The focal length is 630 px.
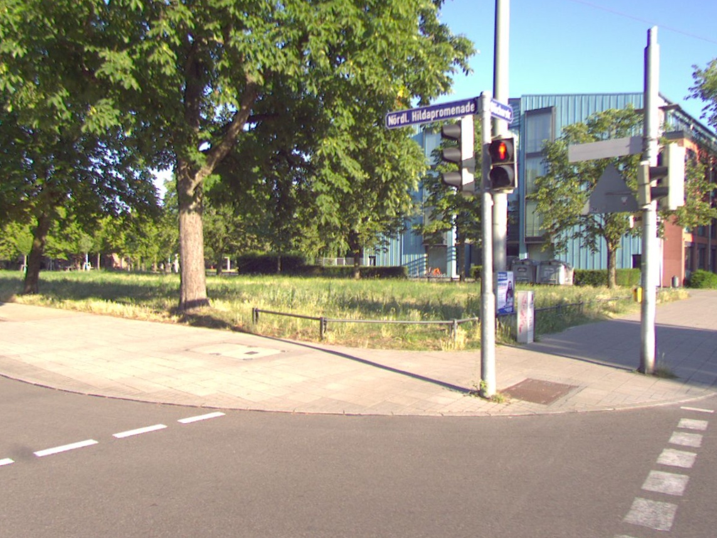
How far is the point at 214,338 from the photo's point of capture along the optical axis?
10.7 m

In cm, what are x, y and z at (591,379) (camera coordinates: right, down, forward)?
(295, 137, 826)

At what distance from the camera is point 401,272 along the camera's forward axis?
49.2 metres

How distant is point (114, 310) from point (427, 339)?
9.00m

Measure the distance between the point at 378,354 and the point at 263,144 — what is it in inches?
253

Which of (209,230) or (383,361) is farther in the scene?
(209,230)

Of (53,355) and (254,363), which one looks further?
(53,355)

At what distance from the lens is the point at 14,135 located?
67.9 ft

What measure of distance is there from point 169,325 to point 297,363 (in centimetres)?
515

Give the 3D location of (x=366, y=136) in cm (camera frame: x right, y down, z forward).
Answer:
(13, -249, 1215)

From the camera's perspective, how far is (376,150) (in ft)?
44.1

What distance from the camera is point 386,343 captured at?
10276mm

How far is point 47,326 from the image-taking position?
503 inches

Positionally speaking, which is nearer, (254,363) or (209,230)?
(254,363)

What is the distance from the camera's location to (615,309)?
2052 centimetres

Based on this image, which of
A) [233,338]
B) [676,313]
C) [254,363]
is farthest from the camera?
[676,313]

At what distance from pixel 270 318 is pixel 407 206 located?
374 centimetres

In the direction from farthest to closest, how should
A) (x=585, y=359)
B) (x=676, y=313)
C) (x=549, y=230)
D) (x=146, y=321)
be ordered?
(x=549, y=230) > (x=676, y=313) > (x=146, y=321) > (x=585, y=359)

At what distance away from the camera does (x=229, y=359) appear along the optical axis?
880cm

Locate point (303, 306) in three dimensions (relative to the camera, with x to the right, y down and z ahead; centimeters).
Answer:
(-151, 99, 1693)

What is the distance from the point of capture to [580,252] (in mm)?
48117

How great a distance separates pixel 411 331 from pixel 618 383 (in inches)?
154

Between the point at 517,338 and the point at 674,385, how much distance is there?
12.2 ft
